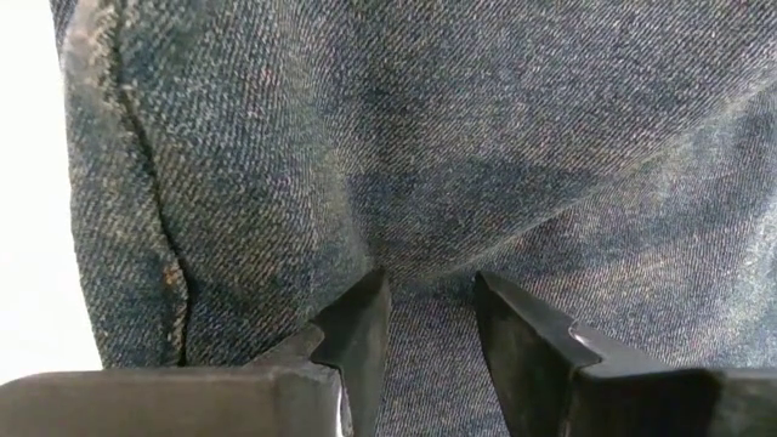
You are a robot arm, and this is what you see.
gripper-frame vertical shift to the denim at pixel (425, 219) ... up 2 cm
